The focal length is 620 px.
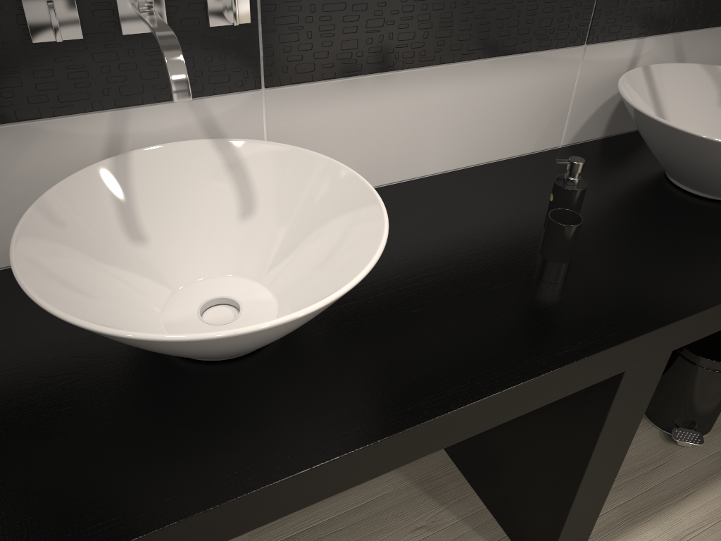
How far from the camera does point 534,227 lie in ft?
4.54

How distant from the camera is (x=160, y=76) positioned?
1.13 meters

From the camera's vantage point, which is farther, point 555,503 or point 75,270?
point 555,503

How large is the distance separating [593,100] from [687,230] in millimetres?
482

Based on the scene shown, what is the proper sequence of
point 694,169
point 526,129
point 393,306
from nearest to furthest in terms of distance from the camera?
point 393,306
point 694,169
point 526,129

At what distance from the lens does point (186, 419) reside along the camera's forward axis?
91cm

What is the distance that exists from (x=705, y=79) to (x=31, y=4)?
162cm

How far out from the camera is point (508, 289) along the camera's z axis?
1.20 metres

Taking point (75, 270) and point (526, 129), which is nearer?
point (75, 270)

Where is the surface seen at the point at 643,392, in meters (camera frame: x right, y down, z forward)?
(0.57, 0.28, 1.24)

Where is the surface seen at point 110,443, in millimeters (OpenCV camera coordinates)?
(-348, 270, 871)

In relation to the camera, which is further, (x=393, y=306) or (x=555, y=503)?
(x=555, y=503)

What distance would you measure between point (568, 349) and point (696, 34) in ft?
3.91

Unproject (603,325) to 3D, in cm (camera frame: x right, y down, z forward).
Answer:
(44, 13, 112)

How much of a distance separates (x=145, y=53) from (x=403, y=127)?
0.59 metres

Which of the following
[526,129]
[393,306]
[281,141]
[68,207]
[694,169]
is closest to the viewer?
[68,207]

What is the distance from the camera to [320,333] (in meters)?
1.07

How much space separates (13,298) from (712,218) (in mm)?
1484

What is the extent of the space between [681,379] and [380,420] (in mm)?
1343

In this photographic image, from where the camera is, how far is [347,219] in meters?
1.07

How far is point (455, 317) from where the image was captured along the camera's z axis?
1122mm

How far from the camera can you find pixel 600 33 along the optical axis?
62.2 inches

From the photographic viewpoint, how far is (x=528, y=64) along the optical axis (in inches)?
60.0
